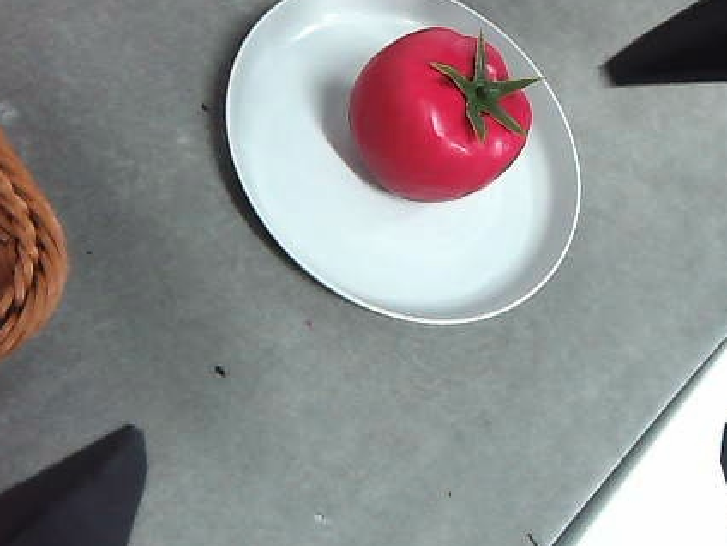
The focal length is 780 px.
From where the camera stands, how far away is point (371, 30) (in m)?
0.410

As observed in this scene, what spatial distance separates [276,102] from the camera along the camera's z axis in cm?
37.5

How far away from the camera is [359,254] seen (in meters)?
0.366

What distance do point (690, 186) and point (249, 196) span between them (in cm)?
27.7

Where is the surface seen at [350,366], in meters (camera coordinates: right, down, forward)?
(-0.006, 0.042, 0.350)

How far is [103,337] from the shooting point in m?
0.318

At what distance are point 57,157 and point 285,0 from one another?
13.0 cm

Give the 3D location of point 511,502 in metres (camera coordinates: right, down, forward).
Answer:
(0.068, 0.105, 0.355)

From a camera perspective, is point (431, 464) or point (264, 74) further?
point (264, 74)

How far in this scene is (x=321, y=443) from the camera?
1.097 feet

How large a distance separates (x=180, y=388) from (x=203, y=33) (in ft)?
0.559

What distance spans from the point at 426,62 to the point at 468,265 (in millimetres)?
104

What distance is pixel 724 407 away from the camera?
0.415 meters

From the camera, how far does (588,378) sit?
15.42 inches

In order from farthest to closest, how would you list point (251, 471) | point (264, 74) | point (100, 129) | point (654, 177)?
1. point (654, 177)
2. point (264, 74)
3. point (100, 129)
4. point (251, 471)

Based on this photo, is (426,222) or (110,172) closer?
(110,172)

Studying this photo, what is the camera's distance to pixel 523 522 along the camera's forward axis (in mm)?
354

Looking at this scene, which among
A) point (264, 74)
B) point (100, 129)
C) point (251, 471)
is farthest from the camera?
point (264, 74)

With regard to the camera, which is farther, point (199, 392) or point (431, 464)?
point (431, 464)

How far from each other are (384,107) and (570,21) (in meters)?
0.199

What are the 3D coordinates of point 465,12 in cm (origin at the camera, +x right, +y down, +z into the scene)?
(5.6, -14.2, 41.9)

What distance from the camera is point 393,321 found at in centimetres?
36.5

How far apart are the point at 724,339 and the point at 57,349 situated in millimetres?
344
